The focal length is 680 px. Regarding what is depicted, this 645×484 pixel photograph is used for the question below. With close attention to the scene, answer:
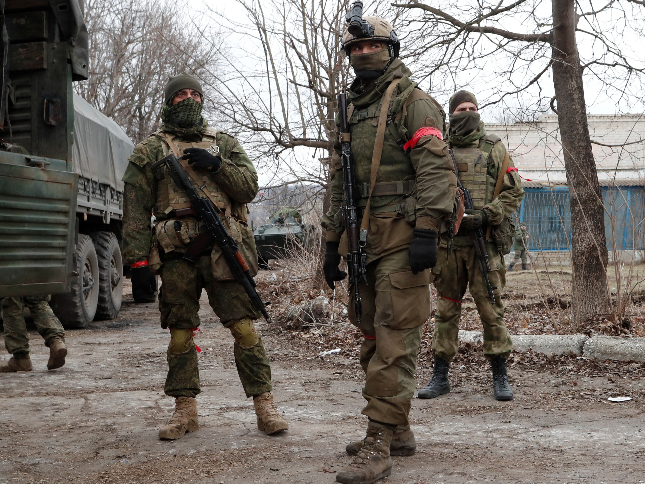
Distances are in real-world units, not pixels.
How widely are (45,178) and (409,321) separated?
1841 mm

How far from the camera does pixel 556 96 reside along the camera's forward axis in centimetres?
657

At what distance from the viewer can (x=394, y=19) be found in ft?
28.6

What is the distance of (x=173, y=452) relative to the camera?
340 centimetres

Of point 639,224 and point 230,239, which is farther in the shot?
point 639,224

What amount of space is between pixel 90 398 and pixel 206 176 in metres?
1.98

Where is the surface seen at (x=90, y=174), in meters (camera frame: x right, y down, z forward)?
(-3.07, -0.89, 8.98)

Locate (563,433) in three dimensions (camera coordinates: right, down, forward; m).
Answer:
(1.28, 1.01, 3.61)

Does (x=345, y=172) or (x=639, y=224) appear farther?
(x=639, y=224)

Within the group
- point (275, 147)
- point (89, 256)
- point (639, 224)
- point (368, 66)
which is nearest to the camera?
point (368, 66)

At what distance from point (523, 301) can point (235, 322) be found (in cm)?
561

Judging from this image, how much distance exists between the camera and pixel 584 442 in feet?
11.2

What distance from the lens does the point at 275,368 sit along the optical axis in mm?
6059

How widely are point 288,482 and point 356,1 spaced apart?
236cm

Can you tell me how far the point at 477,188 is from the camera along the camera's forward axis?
471cm

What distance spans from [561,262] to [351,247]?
222 inches

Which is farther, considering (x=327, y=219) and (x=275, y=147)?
(x=275, y=147)

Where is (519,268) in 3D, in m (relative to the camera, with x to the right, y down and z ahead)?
(5.03, 0.68, 17.39)

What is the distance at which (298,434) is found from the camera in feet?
12.1

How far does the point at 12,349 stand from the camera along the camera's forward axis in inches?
228

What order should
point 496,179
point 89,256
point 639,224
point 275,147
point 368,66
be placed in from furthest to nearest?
point 275,147 > point 89,256 > point 639,224 > point 496,179 > point 368,66

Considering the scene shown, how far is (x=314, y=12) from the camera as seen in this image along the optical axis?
10.0m

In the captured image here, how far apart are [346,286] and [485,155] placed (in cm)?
370
